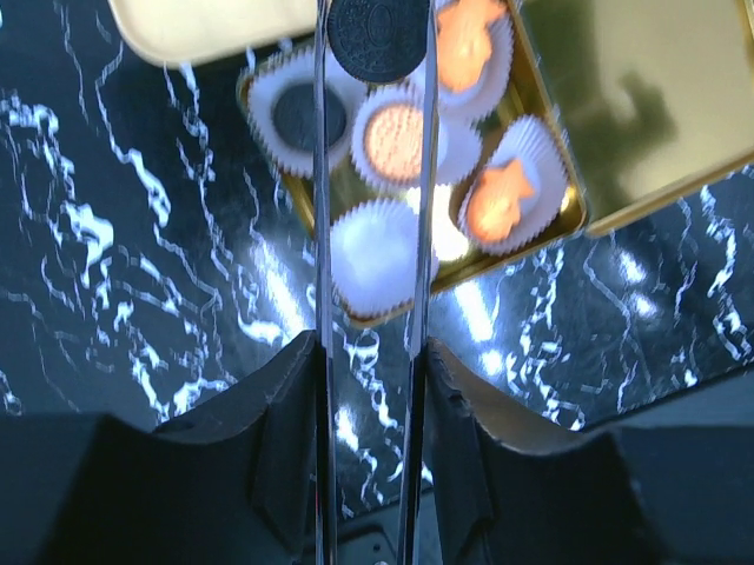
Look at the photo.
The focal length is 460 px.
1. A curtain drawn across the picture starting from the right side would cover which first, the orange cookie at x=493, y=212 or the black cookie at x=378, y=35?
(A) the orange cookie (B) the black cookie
A
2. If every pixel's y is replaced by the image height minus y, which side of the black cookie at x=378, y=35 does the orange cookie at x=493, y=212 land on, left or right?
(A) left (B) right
B
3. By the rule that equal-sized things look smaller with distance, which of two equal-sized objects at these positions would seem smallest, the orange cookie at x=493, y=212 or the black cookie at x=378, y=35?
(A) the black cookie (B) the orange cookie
B
